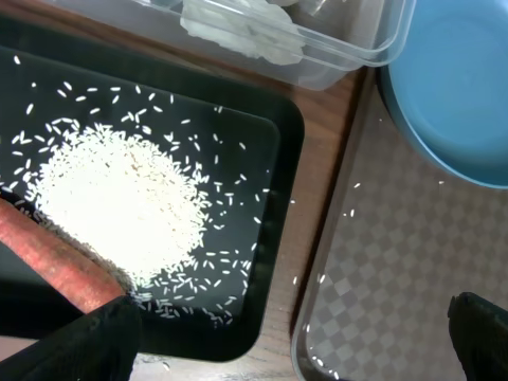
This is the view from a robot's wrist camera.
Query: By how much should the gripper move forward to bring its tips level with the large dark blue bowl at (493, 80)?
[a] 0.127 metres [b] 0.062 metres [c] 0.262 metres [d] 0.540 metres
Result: c
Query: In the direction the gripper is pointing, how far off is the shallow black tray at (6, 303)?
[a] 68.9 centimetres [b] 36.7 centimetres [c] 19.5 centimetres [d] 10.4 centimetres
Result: d
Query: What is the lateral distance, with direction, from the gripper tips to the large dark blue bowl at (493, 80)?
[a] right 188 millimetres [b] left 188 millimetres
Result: a
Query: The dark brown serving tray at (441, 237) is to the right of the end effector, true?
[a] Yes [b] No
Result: a
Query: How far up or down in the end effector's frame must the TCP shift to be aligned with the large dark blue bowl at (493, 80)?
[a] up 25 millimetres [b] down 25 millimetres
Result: a
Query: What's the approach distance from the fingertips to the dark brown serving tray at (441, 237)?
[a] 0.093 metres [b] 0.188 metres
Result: b
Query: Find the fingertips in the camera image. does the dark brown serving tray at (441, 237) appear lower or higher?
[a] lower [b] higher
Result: b
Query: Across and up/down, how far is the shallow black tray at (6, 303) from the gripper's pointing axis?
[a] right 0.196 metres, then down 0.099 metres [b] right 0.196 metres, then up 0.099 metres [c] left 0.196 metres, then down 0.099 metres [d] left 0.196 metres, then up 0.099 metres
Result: c
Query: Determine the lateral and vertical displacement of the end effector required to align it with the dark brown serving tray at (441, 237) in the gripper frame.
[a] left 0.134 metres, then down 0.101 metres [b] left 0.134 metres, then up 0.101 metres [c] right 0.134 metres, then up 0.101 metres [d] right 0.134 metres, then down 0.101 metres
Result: d
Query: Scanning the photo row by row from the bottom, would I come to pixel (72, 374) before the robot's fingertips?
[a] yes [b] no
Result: a
